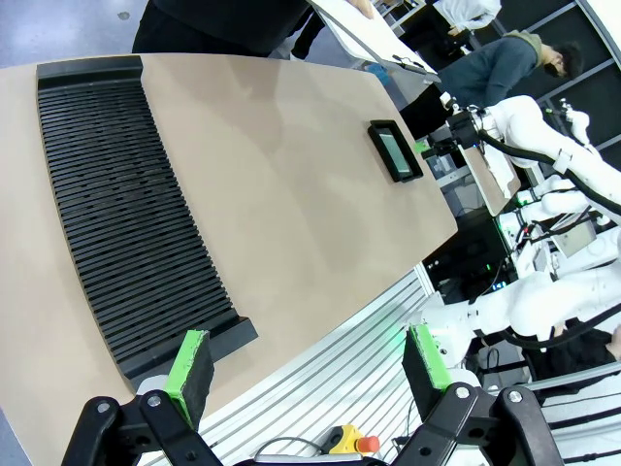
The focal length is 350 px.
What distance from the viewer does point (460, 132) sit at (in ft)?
2.621

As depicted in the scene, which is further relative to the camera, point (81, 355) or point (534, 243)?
point (534, 243)

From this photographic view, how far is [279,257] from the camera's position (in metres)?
0.581

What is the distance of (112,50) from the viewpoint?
4.616 feet

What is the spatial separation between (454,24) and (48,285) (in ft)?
12.267

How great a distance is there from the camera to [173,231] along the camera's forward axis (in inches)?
17.73

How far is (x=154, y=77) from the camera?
0.536 meters

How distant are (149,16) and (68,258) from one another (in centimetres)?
58.4

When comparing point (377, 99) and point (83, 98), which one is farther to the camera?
point (377, 99)

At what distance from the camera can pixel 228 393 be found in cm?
43.9

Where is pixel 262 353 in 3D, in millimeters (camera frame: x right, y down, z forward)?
(-70, 170, 496)

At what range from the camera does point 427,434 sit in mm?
80

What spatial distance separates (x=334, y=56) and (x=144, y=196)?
2675 mm

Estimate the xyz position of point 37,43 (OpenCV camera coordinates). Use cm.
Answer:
(-132.3, -94.5, 113.2)

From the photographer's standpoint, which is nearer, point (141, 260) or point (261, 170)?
point (141, 260)

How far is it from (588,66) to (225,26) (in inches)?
179.66

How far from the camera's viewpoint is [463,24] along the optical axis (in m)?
2.773
